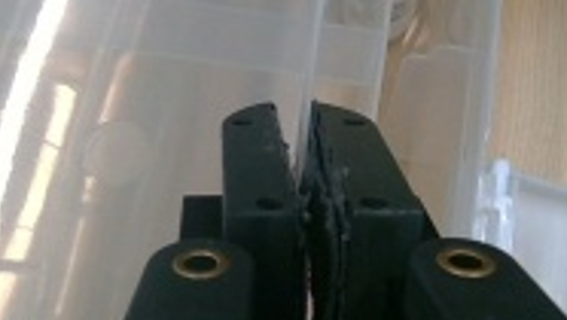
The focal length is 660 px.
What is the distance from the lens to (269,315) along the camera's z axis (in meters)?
0.083

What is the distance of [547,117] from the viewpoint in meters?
0.282

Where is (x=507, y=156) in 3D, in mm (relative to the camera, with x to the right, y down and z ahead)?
(91, -1, 277)

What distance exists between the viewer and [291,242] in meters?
0.086

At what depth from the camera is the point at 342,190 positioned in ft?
0.300

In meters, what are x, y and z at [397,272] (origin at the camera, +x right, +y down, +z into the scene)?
(0.015, 0.015, 0.088)

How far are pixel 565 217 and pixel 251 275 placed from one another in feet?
0.504

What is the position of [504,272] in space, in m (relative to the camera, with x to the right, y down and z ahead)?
(0.026, 0.013, 0.078)

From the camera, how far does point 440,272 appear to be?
0.078 meters

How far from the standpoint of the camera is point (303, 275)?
0.090m

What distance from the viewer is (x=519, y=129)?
28.1 cm

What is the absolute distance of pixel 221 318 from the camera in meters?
0.067

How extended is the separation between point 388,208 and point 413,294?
14 millimetres

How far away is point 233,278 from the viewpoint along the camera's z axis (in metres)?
0.073
